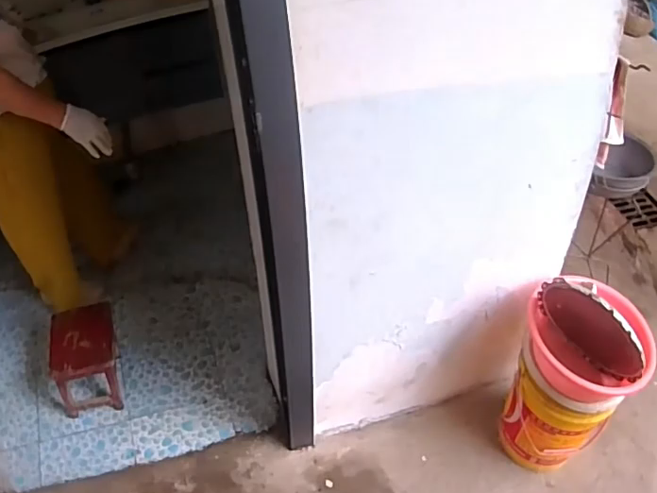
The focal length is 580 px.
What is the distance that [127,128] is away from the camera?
7.705 ft

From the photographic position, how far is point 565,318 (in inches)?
51.74

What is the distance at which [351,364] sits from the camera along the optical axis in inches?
54.40

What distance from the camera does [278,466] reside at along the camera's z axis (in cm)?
150.5

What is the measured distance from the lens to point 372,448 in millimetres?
1536

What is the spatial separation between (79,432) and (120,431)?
138 mm

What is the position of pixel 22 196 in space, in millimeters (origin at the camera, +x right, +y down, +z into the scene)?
(-835, -167, 1459)

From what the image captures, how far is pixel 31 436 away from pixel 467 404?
52.65 inches

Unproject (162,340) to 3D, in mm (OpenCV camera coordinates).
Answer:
(-535, 302, 1808)

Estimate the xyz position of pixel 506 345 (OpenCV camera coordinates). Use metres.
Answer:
(0.512, 0.257, 1.582)

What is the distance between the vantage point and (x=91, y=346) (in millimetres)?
1507

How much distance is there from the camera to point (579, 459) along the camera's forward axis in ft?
5.113

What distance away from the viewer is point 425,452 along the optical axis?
156.2cm

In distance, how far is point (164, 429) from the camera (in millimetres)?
1569
